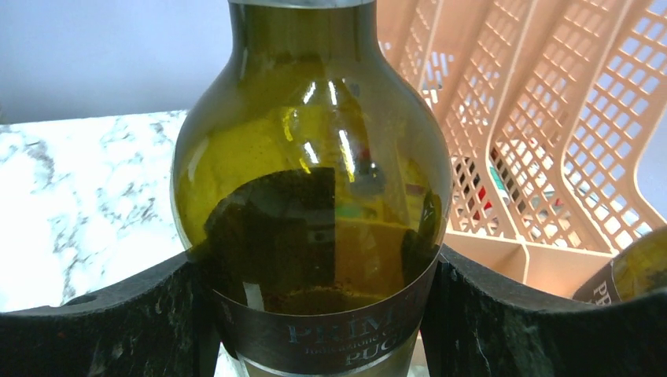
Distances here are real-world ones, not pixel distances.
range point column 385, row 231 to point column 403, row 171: 1.3cm
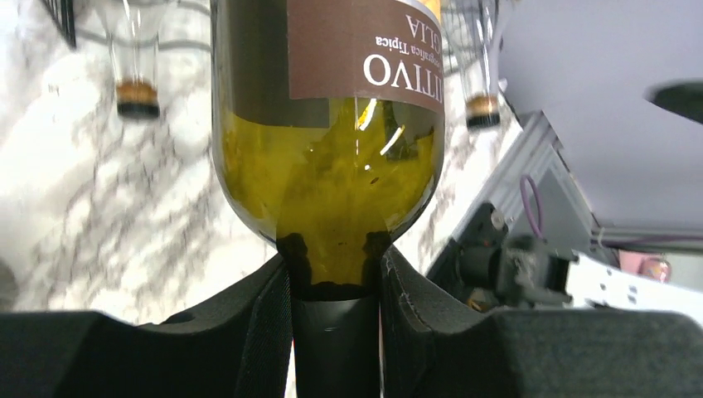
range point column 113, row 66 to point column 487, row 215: 49.6cm
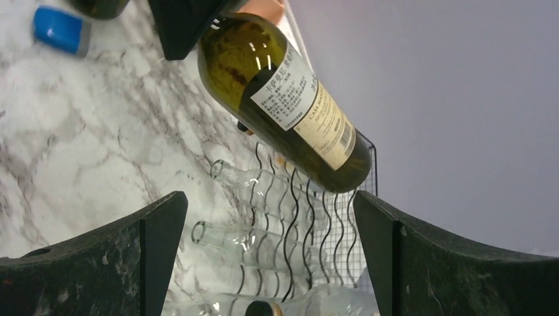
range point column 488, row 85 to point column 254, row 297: 59.8cm
